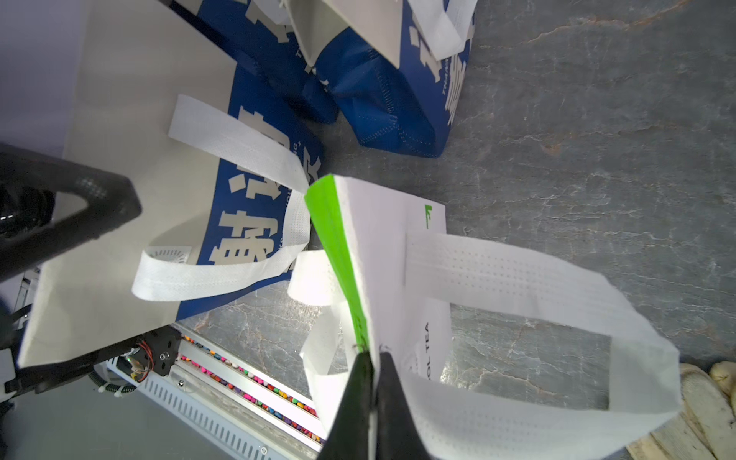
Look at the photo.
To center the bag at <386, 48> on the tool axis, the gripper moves 0.009 metres to the right and 0.107 metres up.
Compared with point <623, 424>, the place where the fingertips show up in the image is higher.
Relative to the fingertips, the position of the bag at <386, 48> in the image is higher.
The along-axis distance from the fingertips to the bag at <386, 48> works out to 0.125 metres.
